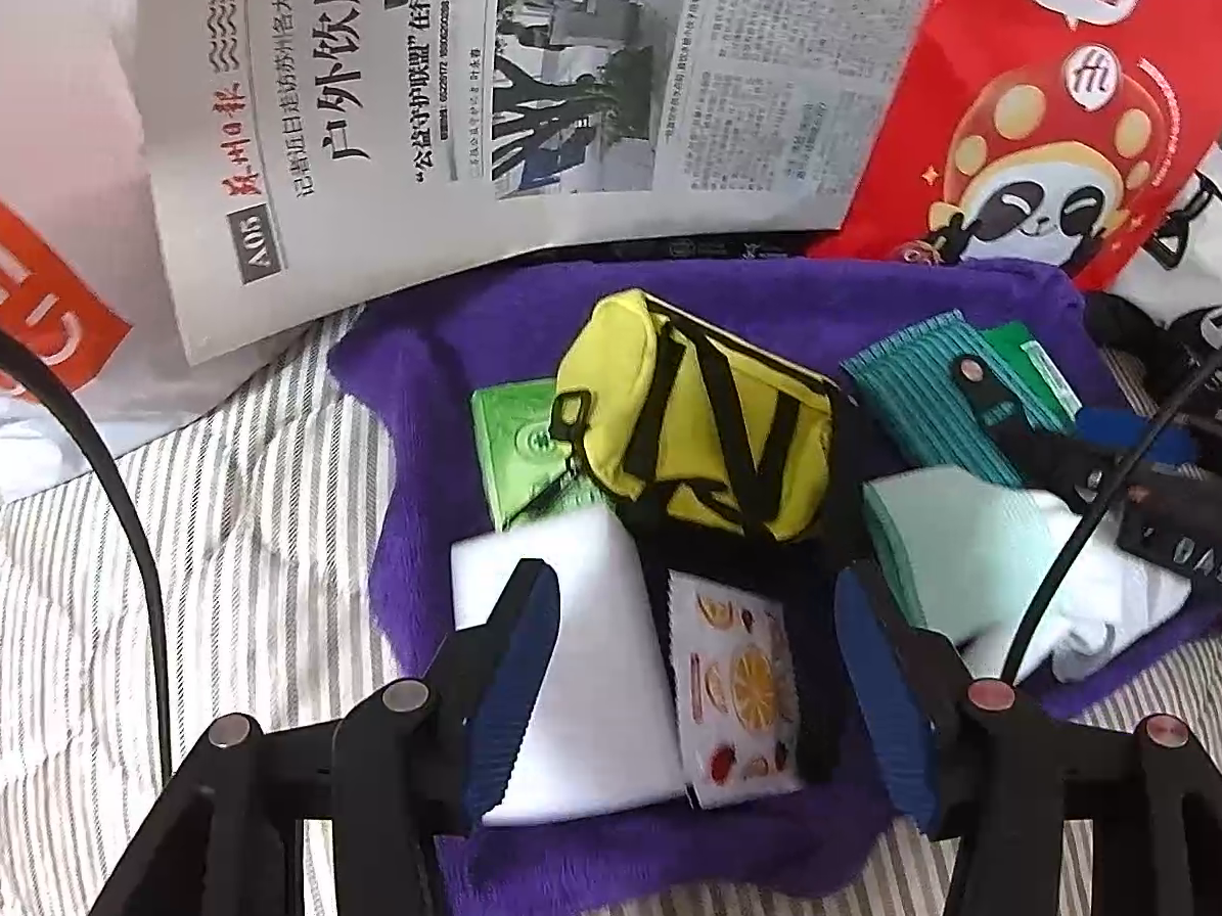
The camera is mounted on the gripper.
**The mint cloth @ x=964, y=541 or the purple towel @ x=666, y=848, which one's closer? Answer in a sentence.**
Checking the purple towel @ x=666, y=848 against the mint cloth @ x=964, y=541, the one with less depth is the purple towel.

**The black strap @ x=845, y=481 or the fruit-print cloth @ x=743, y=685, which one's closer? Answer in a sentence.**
Checking the fruit-print cloth @ x=743, y=685 against the black strap @ x=845, y=481, the one with less depth is the fruit-print cloth.

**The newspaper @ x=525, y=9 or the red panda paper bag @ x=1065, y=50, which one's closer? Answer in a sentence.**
Checking the red panda paper bag @ x=1065, y=50 against the newspaper @ x=525, y=9, the one with less depth is the newspaper.

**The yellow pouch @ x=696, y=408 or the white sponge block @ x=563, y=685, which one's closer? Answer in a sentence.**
Checking the white sponge block @ x=563, y=685 against the yellow pouch @ x=696, y=408, the one with less depth is the white sponge block.

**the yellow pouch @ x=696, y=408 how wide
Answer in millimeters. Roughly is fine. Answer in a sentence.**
A gripper closing on the yellow pouch @ x=696, y=408 needs an opening of about 99 mm.

